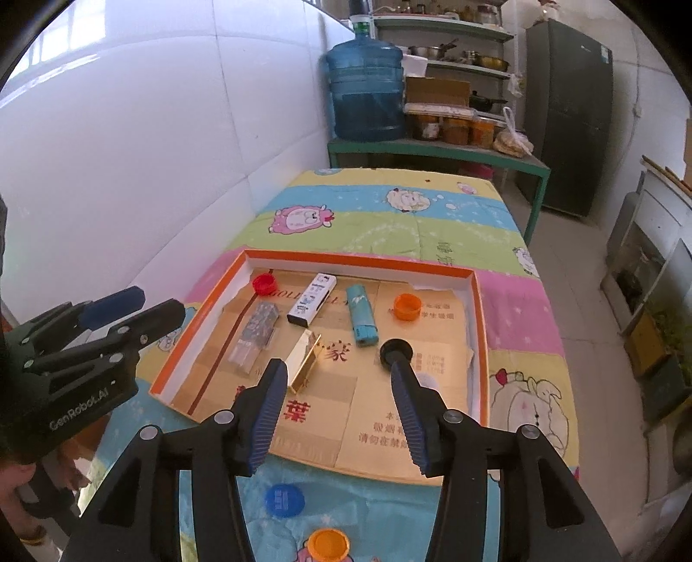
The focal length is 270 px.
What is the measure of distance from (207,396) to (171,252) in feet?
0.696

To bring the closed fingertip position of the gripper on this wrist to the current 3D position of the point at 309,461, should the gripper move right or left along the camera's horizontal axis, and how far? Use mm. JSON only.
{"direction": "left", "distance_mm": 26}

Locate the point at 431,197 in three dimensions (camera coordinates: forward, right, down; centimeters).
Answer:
(48.9, 18.2, -19.8)

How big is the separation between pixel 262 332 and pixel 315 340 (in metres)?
0.057

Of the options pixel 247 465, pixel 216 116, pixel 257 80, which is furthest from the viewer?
pixel 257 80

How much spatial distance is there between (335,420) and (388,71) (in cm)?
96.7

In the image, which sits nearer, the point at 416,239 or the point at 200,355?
the point at 200,355

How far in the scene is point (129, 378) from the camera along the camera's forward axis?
0.084m

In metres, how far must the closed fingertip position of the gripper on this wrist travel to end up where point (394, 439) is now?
0.112

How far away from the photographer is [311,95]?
2.109 ft

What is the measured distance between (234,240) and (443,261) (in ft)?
1.136

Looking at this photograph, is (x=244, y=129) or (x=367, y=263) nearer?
(x=367, y=263)

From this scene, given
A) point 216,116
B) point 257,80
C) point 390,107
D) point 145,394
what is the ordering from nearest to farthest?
1. point 145,394
2. point 216,116
3. point 257,80
4. point 390,107

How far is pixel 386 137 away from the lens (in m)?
0.799

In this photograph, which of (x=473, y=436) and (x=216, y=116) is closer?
(x=473, y=436)

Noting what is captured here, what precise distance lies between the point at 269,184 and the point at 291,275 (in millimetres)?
306

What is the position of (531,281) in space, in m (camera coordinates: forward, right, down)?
(0.305, 0.267, -0.020)

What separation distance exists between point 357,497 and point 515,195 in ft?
7.250

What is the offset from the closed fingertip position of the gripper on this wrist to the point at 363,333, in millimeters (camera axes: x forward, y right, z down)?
(122, 20, -1)

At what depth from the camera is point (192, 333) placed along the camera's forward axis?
264 millimetres

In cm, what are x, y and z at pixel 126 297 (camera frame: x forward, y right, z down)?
(15.0, -15.9, 0.1)

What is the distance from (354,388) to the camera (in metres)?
0.230

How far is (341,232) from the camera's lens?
1.367 feet

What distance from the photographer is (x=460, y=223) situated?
16.26 inches

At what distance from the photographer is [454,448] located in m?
0.063

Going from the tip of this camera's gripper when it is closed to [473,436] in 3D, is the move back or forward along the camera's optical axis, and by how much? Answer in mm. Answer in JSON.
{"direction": "back", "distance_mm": 64}

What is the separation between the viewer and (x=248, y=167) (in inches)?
17.90
